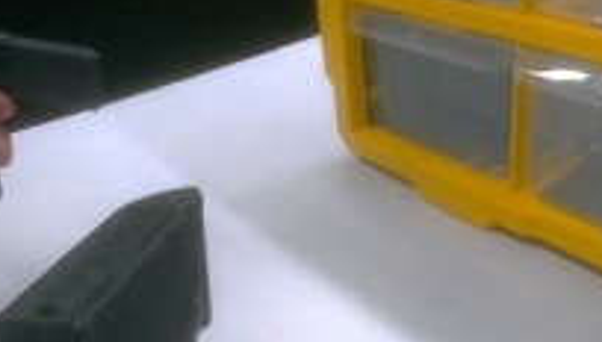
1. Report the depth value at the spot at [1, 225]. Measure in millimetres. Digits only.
407
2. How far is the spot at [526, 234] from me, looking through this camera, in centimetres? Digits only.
31.8
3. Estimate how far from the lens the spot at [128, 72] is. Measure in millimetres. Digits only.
580
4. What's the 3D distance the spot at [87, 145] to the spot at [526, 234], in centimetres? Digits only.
32.2
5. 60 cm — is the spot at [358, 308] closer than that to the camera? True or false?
true
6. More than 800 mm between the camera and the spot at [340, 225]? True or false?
false
